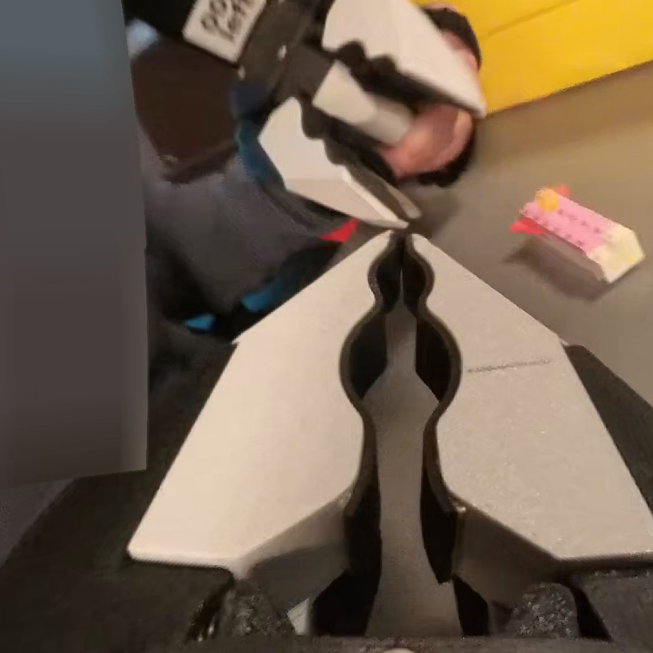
* **depth to the point at x=439, y=117:** 26.1 cm
* **depth to the point at x=203, y=347:** 43.4 cm
* **depth to the point at x=596, y=254:** 19.2 cm
* **depth to the point at x=490, y=101:** 34.4 cm
* **depth to the point at x=50, y=512:** 7.7 cm
* **depth to the point at x=310, y=239:** 41.1 cm
* **the point at x=490, y=101 / the point at x=596, y=254 distance:** 19.4 cm
